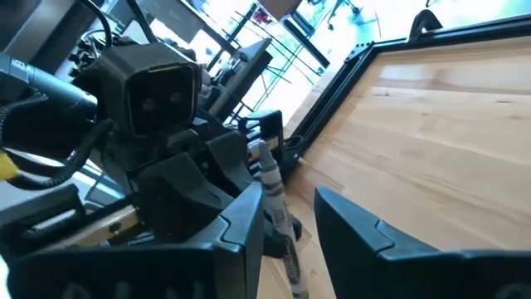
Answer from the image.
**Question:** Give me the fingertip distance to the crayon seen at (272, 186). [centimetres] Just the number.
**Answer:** 1.4

